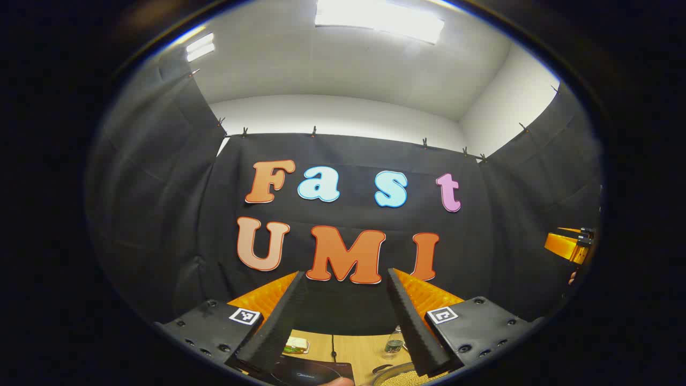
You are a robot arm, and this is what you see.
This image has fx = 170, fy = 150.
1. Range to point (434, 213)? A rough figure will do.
about 81 centimeters
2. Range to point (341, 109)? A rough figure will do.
about 242 centimeters
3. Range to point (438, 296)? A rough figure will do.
about 8 centimeters
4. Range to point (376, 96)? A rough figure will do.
about 234 centimeters
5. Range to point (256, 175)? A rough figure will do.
about 94 centimeters
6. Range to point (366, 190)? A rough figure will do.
about 89 centimeters
